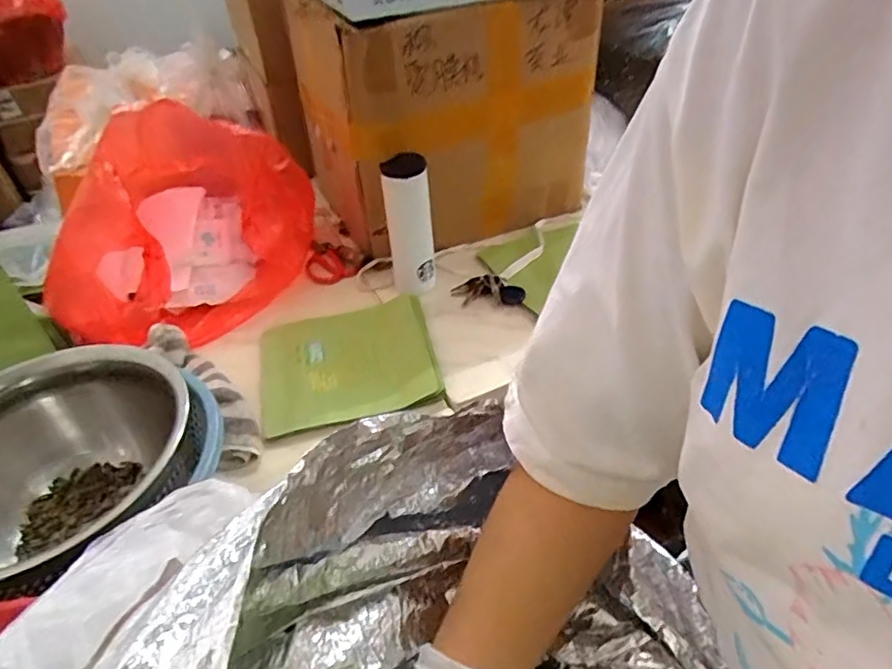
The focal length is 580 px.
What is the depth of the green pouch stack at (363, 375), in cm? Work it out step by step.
Endpoints: (259, 389), (432, 345)
Physical span ≈ 25.7 cm
Apparent span = sqrt((432 - 259)^2 + (389 - 345)^2) = 179 px
Depth = focal length * physical span / apparent span = 580 * 25.7 / 179 = 83.3 cm
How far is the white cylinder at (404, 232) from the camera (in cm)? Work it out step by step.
Endpoints: (401, 152), (417, 295)
Physical span ≈ 22.4 cm
Apparent span = sqrt((417 - 401)^2 + (295 - 152)^2) = 144 px
Depth = focal length * physical span / apparent span = 580 * 22.4 / 144 = 90.2 cm
